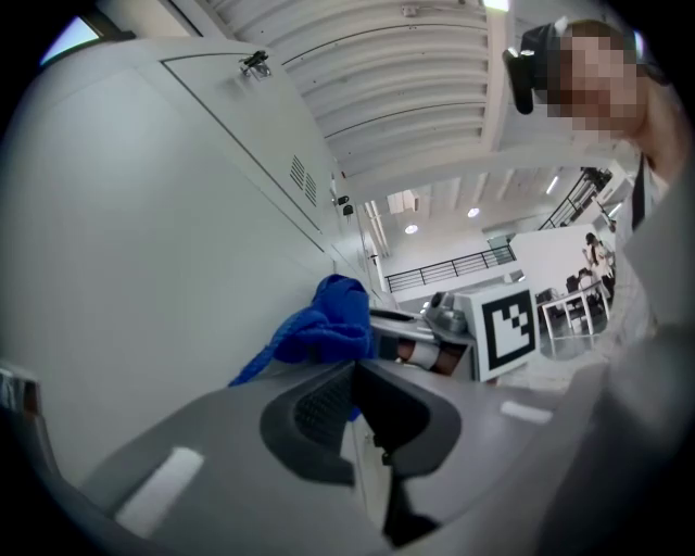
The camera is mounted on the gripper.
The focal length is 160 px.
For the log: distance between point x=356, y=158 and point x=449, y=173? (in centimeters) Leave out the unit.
96.5
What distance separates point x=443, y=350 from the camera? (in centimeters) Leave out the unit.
11.2
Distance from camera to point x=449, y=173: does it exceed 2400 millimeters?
No.
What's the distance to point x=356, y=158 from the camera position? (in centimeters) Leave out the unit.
144.7
